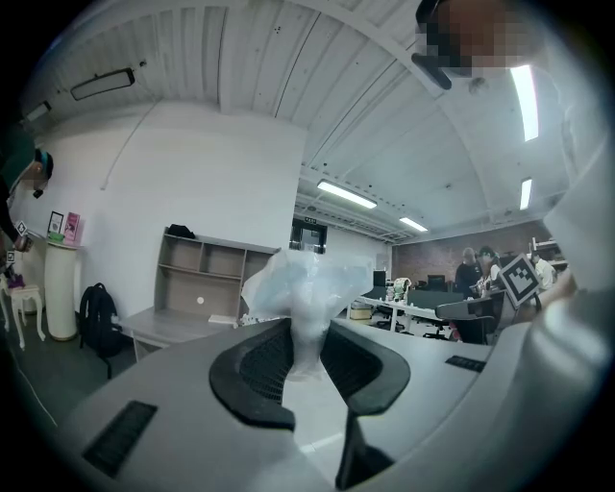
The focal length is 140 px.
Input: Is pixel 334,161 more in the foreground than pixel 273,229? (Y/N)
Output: N
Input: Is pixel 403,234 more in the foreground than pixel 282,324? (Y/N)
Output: N
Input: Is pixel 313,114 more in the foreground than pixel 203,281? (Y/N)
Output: N
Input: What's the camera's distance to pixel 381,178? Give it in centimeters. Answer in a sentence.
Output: The range from the camera to pixel 381,178 is 227 centimeters.
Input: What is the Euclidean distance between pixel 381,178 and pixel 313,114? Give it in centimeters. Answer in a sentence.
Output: Measured point to point, pixel 381,178 and pixel 313,114 are 158 centimeters apart.
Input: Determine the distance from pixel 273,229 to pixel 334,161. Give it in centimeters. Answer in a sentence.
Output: The estimated distance from pixel 334,161 to pixel 273,229 is 165 centimeters.
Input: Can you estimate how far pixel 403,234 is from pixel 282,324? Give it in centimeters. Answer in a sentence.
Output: The real-world distance between pixel 282,324 and pixel 403,234 is approximately 561 centimeters.
